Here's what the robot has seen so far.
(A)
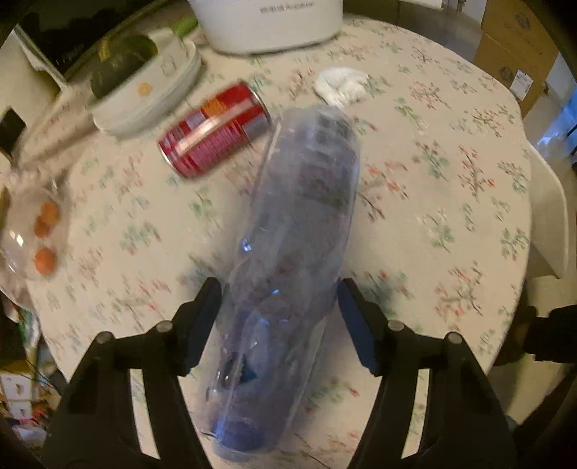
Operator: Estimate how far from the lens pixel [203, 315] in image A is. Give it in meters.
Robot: Its depth is about 0.084 meters.
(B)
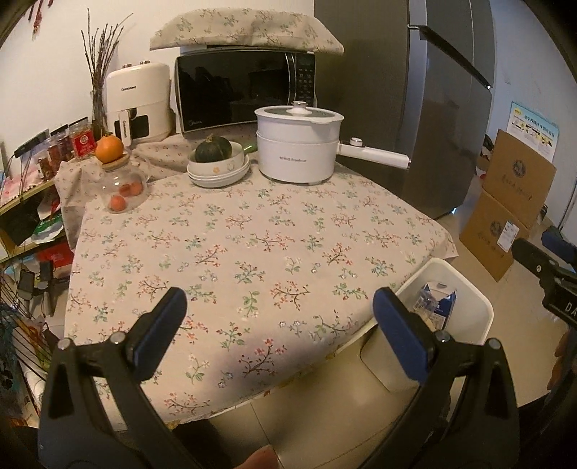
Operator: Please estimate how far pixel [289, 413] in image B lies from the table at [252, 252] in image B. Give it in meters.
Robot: Looks like 0.398 meters.
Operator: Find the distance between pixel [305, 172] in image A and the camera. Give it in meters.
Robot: Looks like 0.108 meters.
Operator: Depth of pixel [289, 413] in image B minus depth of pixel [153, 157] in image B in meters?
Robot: I'd say -0.218 meters.
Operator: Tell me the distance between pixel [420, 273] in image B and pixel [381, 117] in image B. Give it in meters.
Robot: 0.527 meters or so.
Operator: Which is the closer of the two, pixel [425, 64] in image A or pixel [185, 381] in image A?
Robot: pixel [185, 381] in image A
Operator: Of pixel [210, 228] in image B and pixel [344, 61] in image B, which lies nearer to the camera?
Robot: Pixel [210, 228] in image B is closer.
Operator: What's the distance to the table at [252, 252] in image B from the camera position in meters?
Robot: Roughly 0.371 meters from the viewpoint.
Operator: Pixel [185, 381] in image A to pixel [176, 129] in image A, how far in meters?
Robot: Somewhere around 0.198 meters.
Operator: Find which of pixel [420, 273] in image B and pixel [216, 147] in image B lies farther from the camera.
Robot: Pixel [216, 147] in image B.
